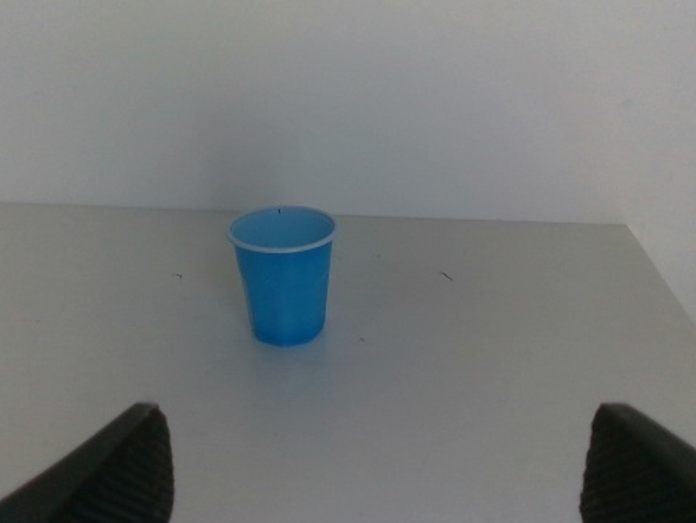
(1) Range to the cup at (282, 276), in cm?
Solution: About 41.3 cm from the camera.
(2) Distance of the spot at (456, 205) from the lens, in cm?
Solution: About 63.9 cm.
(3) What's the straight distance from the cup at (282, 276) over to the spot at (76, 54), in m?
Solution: About 0.339 m.
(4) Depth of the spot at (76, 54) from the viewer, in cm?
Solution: Estimated at 60.9 cm.
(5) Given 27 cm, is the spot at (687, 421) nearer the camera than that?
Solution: no
